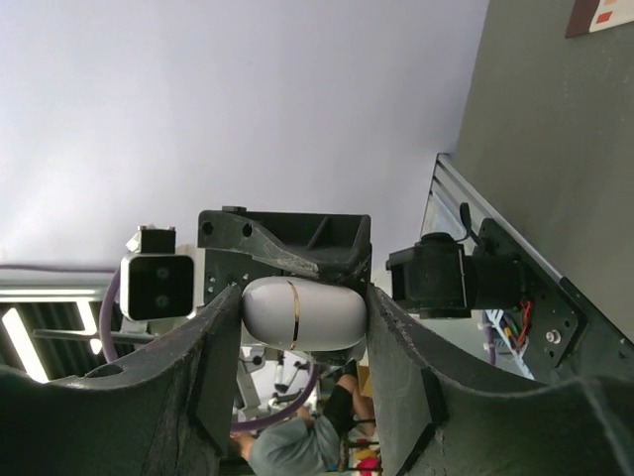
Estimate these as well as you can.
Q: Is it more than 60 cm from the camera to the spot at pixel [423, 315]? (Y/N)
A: N
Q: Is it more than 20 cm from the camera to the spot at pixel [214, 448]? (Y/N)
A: N
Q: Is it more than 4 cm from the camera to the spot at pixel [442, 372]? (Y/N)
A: Y
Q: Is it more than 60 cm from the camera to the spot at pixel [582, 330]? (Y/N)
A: N
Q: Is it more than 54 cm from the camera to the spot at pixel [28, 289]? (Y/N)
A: Y
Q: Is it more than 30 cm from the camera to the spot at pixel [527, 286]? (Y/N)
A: Y
